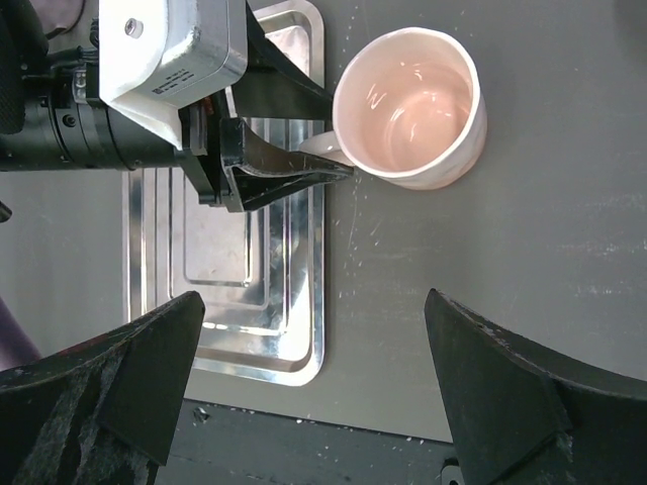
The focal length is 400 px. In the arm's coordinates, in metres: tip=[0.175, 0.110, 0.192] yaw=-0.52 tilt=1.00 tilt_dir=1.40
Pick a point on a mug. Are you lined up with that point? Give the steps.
Mug: pixel (409, 118)
Spot straight below the gripper: (423, 280)
Error right in the picture ≈ -0.005 m
Error up in the picture ≈ 0.123 m
Picture right, in the arm's axes = (cos(yaw), sin(yaw)) = (cos(-0.52), sin(-0.52)) = (0.868, -0.497)
Picture up, in the arm's axes = (-sin(yaw), cos(yaw)) = (0.497, 0.868)
Move = error right × picture right + error up × picture up = -0.005 × (0.868, -0.497) + 0.123 × (0.497, 0.868) = (0.057, 0.109) m
New position = tip + move = (0.175, 0.110) + (0.057, 0.109) = (0.232, 0.219) m
Length of the move = √(0.057² + 0.109²) = 0.123 m
Lined up (within 0.02 m)? 0.123 ≥ 0.02, so no
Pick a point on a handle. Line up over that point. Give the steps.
Handle: pixel (325, 146)
Spot straight below the gripper: (423, 280)
Error right in the picture ≈ -0.047 m
Error up in the picture ≈ 0.092 m
Picture right, in the arm's axes = (cos(yaw), sin(yaw)) = (cos(-0.52), sin(-0.52)) = (0.868, -0.497)
Picture up, in the arm's axes = (-sin(yaw), cos(yaw)) = (0.497, 0.868)
Move = error right × picture right + error up × picture up = -0.047 × (0.868, -0.497) + 0.092 × (0.497, 0.868) = (0.005, 0.103) m
New position = tip + move = (0.175, 0.110) + (0.005, 0.103) = (0.180, 0.213) m
Length of the move = √(0.005² + 0.103²) = 0.103 m
Lined up before moving (within 0.02 m)? 0.103 ≥ 0.02, so no
